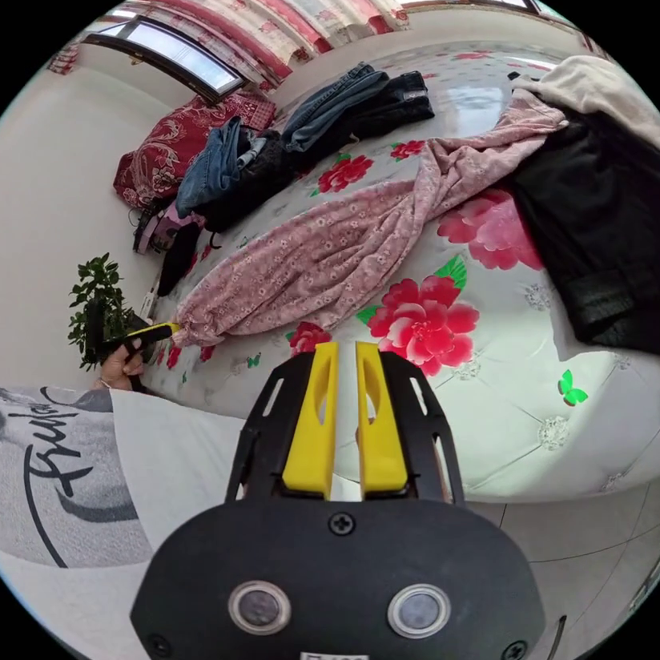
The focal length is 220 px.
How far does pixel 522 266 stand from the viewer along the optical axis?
202 millimetres

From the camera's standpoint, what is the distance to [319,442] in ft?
0.222

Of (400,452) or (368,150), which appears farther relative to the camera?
(368,150)

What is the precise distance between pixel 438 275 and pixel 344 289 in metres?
0.128

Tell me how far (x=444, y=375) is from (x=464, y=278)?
4.74 inches

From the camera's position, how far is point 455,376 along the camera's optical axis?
0.694ft

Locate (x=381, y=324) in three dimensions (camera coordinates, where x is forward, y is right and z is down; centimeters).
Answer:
(28.2, 6.6, -0.7)

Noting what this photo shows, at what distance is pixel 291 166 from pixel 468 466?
0.775 meters

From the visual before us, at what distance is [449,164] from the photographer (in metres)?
0.247

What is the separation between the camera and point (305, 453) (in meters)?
0.064

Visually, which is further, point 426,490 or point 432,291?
point 432,291

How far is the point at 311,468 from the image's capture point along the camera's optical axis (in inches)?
2.34

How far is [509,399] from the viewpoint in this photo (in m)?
0.172

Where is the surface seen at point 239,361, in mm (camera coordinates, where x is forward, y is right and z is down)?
(424, -180, 61)

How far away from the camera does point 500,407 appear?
0.574 ft

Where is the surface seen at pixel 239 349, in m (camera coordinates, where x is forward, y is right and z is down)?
(0.439, -0.187, 0.038)

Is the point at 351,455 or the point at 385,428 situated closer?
the point at 385,428

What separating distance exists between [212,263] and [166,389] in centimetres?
46.2

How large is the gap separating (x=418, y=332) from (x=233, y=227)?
723 millimetres

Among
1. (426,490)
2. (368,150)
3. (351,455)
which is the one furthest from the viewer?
(368,150)

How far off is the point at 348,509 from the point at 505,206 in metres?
0.375

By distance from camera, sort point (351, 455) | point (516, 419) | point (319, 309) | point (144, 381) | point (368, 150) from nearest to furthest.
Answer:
point (516, 419), point (351, 455), point (319, 309), point (368, 150), point (144, 381)

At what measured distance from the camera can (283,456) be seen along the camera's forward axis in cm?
6.2
